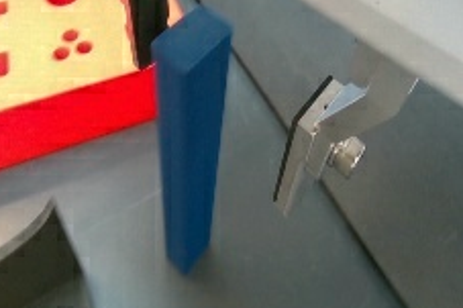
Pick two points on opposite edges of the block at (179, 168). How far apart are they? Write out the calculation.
Physical size ≈ 14.7 cm
Endpoints: (170, 260), (195, 11)
Size in the image = √((195 − 170)² + (260 − 11)²) = 250 px
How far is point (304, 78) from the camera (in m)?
0.304
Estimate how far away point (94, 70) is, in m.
0.273
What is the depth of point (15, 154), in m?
0.279
